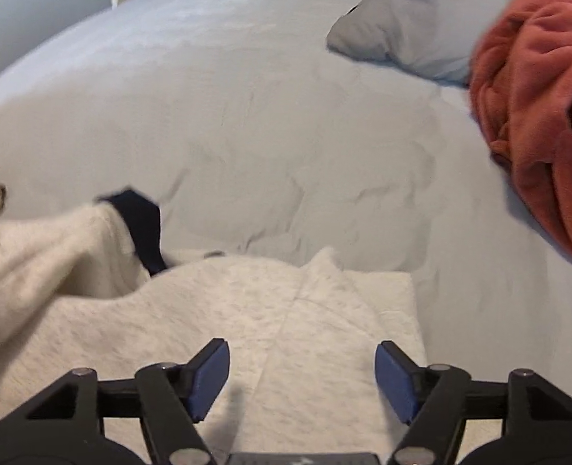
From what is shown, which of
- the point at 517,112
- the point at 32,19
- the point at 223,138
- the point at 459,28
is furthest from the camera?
the point at 32,19

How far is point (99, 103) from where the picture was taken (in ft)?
1.82

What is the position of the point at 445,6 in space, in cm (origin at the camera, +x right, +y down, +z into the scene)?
(28.9, -43.1, 57.3)

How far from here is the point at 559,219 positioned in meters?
0.33

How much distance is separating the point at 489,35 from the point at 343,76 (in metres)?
0.25

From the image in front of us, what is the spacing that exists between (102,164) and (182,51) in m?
0.36

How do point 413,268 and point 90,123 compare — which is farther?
point 90,123

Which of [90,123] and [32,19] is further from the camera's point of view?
[32,19]

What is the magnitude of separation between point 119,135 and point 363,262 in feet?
1.22

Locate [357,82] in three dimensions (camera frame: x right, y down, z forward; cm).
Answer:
(10.7, -23.4, 54.9)

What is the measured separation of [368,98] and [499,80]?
194 mm

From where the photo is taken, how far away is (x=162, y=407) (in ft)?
0.24

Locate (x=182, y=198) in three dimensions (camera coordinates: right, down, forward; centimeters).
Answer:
(-10.8, -3.6, 38.5)

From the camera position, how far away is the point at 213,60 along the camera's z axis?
2.046ft

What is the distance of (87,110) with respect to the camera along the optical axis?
0.54m

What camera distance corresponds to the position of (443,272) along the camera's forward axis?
308mm

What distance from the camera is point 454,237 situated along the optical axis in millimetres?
338

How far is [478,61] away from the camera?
0.49 meters

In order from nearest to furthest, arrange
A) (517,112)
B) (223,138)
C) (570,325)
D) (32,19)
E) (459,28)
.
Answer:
(570,325)
(517,112)
(223,138)
(459,28)
(32,19)

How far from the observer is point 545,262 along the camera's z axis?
0.31m

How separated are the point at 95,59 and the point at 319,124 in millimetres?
589

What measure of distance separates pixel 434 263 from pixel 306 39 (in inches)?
21.72

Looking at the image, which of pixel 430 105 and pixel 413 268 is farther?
pixel 430 105
